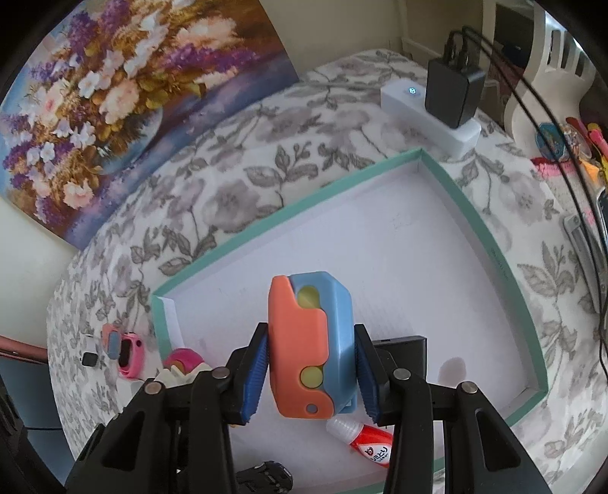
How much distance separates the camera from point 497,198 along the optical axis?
0.164 meters

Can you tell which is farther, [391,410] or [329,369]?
[329,369]

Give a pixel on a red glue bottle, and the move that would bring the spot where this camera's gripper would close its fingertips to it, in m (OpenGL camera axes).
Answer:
(364, 442), offset (0.038, -0.086, 0.003)

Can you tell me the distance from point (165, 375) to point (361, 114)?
0.330 m

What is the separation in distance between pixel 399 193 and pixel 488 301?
12.0 cm

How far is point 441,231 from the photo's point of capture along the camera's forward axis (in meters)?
0.170

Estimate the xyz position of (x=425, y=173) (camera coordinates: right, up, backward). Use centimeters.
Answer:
(10.5, 8.5, -17.9)

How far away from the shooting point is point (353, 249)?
187mm

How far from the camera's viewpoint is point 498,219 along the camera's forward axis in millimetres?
159

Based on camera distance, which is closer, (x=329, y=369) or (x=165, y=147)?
(x=329, y=369)

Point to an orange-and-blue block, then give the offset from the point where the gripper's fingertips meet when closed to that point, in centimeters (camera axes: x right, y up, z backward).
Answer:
[307,346], offset (-0.1, 0.1, 2.8)

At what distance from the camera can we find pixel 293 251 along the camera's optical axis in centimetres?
20.1

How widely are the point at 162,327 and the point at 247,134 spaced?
257mm

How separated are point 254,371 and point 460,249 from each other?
0.573ft

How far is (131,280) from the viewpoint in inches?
10.33

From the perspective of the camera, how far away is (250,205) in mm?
231

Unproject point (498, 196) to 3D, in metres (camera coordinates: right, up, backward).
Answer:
(0.186, 0.069, -0.163)

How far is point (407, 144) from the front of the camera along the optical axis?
202mm
